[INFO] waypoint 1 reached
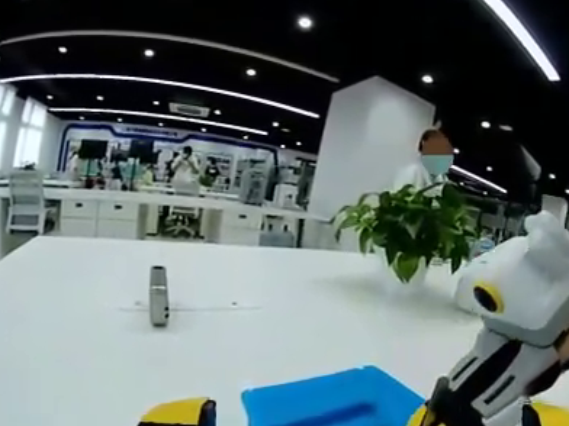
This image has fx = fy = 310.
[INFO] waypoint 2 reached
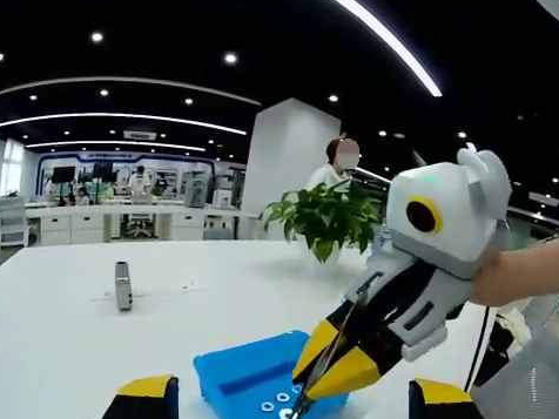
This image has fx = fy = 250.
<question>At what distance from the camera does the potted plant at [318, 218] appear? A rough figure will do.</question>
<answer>75 cm.</answer>
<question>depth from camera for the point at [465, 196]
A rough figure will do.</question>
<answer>11 cm.</answer>
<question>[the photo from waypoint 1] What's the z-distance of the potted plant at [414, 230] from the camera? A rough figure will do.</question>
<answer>64 cm.</answer>
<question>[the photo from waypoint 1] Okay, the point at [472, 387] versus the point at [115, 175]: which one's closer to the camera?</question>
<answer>The point at [472, 387].</answer>
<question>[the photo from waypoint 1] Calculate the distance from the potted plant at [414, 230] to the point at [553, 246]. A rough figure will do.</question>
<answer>53 cm.</answer>
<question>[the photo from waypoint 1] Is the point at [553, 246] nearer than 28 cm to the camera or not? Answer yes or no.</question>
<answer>Yes.</answer>
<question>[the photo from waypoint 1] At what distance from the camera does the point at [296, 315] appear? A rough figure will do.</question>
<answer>58 cm.</answer>
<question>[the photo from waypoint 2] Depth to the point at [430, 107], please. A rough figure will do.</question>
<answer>261 cm.</answer>
